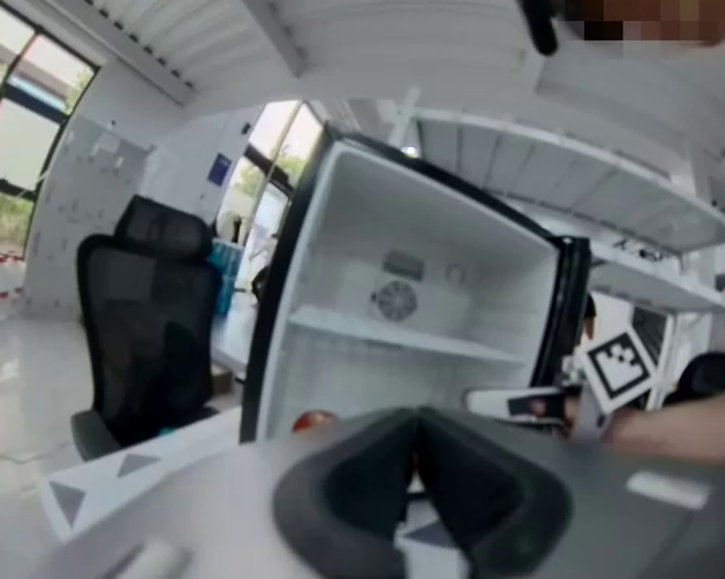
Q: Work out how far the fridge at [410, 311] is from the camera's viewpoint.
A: approx. 19.0 inches
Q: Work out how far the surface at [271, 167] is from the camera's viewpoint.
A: approx. 164.5 inches
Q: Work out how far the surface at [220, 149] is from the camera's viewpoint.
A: approx. 122.8 inches
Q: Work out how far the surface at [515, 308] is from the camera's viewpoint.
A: approx. 14.8 inches
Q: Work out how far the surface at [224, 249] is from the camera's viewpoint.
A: approx. 111.5 inches
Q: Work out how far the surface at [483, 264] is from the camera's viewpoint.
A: approx. 19.3 inches
